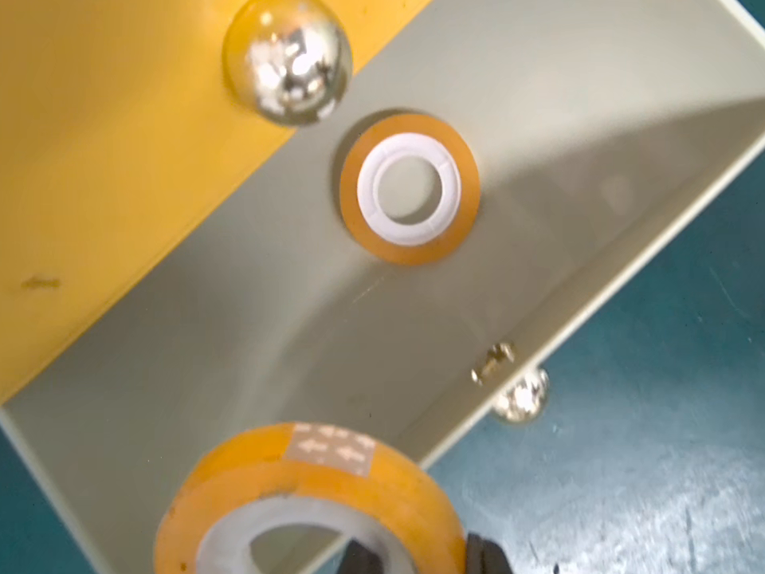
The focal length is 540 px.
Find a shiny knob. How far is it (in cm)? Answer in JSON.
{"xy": [284, 44], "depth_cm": 9.0}
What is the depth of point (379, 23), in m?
0.126
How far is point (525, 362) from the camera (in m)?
0.148
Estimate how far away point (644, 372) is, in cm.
22.2
